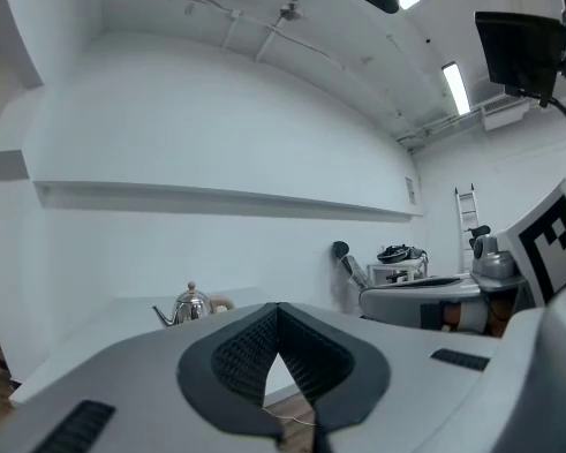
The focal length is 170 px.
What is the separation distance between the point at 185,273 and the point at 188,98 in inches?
51.55

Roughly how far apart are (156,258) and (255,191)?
0.838 m

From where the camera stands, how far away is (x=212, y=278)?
1.178 m

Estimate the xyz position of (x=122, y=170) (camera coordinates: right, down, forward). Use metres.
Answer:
(-0.970, -0.336, 0.793)

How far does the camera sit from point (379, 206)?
7.339 feet

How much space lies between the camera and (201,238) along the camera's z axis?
1165mm

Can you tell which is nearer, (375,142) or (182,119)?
(182,119)

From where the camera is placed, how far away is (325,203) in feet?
5.779

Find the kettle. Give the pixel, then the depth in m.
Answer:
(190,304), 0.446 m

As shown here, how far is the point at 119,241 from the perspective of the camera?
0.869m

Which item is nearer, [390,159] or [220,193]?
[220,193]

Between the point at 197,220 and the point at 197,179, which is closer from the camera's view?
the point at 197,179

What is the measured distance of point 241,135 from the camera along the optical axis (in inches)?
49.29

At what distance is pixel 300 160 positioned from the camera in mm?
1543

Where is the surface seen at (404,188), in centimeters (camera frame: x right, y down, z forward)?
(229.7, -70.2, 289.4)

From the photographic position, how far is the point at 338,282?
1.827 metres

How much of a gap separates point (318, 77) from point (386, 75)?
3.395 feet

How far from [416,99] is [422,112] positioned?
0.419m
